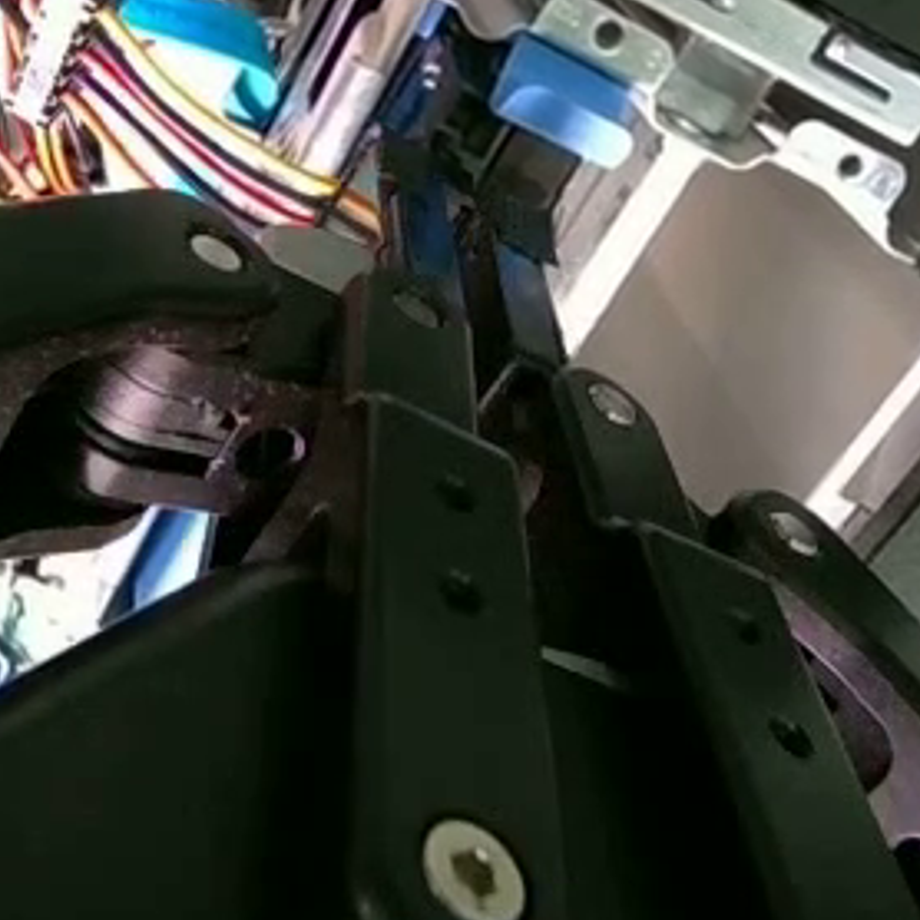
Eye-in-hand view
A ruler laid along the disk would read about 0.018 m.
